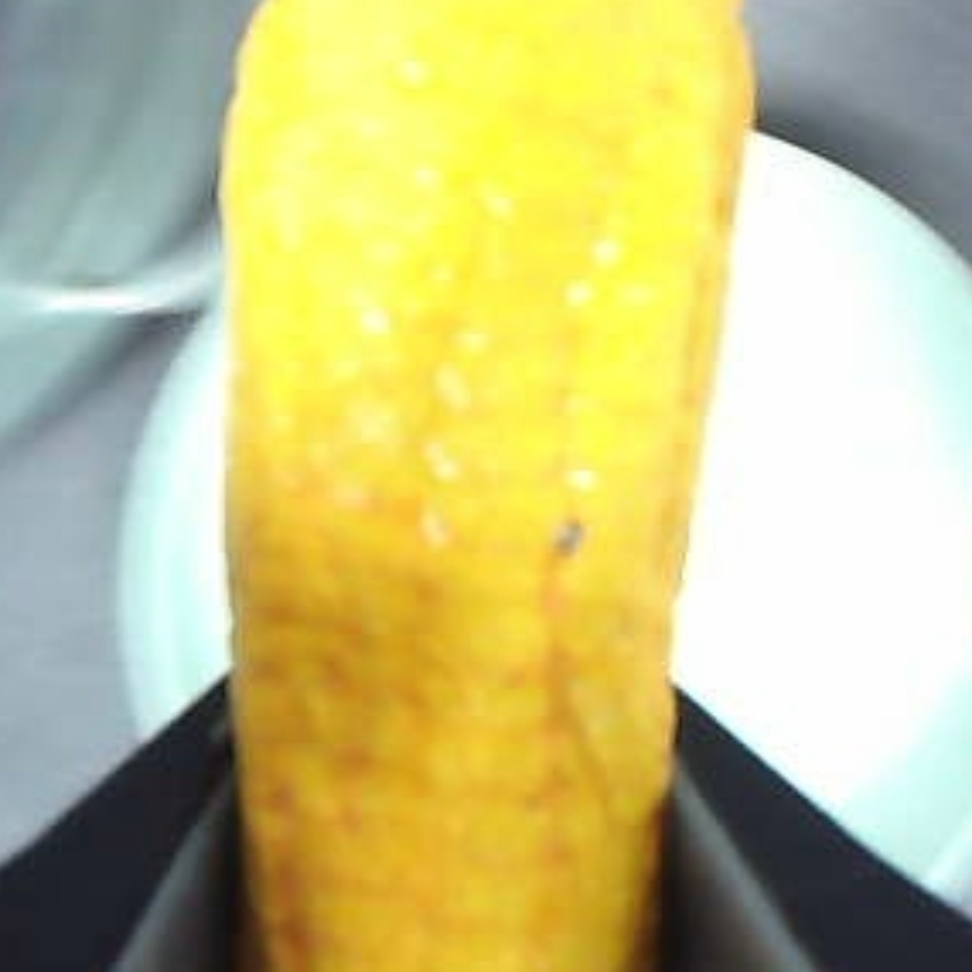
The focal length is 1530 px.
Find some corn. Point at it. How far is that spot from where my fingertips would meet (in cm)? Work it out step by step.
Where the fingertips would meet: at (442, 708), depth ≈ 13.4 cm
Corn: at (482, 516), depth ≈ 9.2 cm
Forward = object depth − fingertip depth = 9.2 − 13.4 = -4.2 cm
Right of the fingertips ≈ 0.2 cm
Down from the fingertips ≈ -2.0 cm
Distance = √(forward² + right² + down²) = √((-4.2)² + 0.2² + (-2.0)²) = 4.7 cm
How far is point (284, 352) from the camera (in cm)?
9.5
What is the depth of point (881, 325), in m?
0.344
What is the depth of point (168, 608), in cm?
33.6
